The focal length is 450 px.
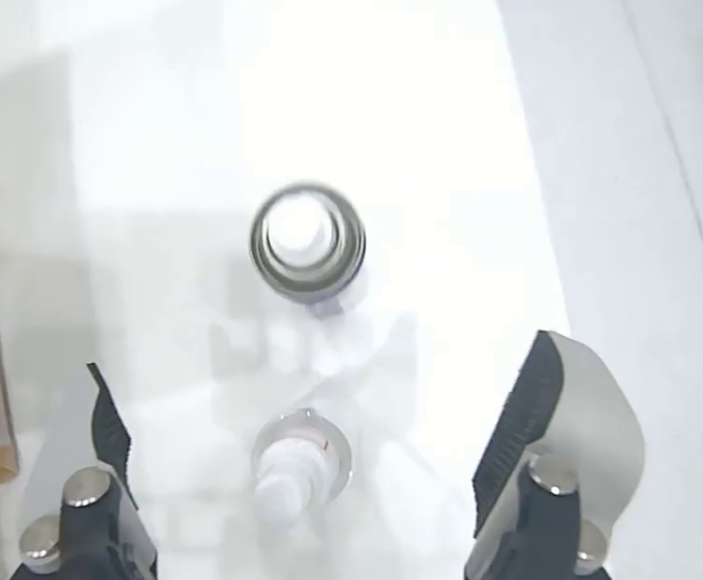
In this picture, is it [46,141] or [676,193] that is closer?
[46,141]

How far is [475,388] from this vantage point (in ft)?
0.829

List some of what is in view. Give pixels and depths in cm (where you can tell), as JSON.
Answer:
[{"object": "dark cylindrical can", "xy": [308, 251], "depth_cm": 16.0}, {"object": "white nozzle", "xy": [300, 478]}]

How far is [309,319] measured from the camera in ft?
0.853

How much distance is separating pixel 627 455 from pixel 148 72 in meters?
0.312

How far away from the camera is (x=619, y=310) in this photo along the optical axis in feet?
2.531

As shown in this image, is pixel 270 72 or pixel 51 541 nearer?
pixel 51 541

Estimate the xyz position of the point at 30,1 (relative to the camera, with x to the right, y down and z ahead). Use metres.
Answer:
(-0.213, -0.191, 0.290)

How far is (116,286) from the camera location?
26.8 centimetres

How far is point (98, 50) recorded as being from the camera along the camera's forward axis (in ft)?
0.928

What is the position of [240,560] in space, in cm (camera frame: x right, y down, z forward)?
(-6.5, 15.9, 25.1)

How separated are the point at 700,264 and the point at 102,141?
0.893 metres

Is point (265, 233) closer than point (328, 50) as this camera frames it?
Yes

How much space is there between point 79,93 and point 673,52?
954mm

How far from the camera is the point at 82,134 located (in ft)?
0.912

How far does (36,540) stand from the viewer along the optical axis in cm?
7.0

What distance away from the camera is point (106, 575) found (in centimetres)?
6.3

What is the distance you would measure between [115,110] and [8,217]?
96mm
